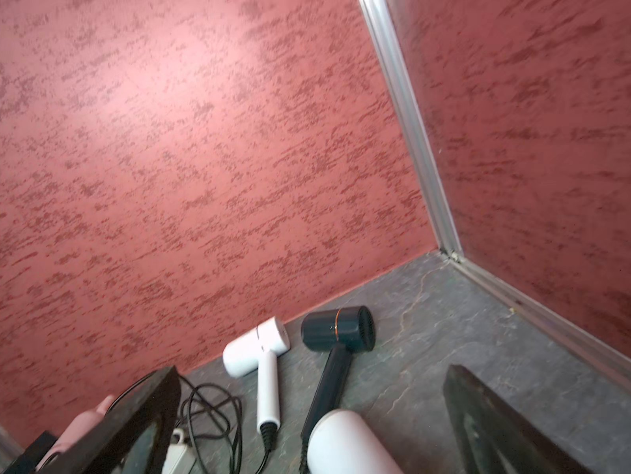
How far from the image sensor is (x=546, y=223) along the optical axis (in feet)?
1.154

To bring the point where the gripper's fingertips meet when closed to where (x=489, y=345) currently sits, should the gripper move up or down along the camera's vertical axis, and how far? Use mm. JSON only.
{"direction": "down", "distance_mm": 85}

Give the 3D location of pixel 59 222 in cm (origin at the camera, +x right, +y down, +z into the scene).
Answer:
(-52.8, -2.7, 53.9)

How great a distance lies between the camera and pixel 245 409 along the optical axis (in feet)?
1.489

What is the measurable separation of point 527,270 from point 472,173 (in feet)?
0.549

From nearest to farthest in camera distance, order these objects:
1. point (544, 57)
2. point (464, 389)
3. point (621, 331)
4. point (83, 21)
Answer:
1. point (464, 389)
2. point (544, 57)
3. point (621, 331)
4. point (83, 21)

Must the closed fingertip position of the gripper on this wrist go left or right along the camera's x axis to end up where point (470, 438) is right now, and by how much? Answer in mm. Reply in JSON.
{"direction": "right", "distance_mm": 49}

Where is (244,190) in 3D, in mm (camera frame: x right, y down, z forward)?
(-151, -91, 561)

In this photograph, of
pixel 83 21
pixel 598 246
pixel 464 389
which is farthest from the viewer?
pixel 83 21

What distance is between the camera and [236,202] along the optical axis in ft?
1.853

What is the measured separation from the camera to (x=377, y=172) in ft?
1.913

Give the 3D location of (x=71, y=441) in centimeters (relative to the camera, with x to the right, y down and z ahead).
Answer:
(-46.0, 36.0, 50.1)

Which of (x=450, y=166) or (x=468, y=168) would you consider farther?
(x=450, y=166)

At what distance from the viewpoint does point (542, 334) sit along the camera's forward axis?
1.115 feet

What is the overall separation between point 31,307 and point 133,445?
0.780 meters

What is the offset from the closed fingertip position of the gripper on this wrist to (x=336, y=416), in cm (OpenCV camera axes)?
(2.3, 13.1, 19.5)

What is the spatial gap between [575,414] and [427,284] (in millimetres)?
266

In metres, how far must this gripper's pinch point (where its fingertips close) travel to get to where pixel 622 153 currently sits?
0.329

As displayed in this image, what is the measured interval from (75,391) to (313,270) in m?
0.661

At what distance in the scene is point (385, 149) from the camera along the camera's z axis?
0.574 meters

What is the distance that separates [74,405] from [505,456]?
0.958 m

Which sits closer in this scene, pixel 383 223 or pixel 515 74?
pixel 515 74

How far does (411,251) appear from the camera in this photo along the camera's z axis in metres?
0.639

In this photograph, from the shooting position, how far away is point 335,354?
0.410 metres

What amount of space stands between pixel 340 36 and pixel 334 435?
0.596m

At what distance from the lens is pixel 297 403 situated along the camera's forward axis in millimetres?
416

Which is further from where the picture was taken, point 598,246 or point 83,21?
point 83,21
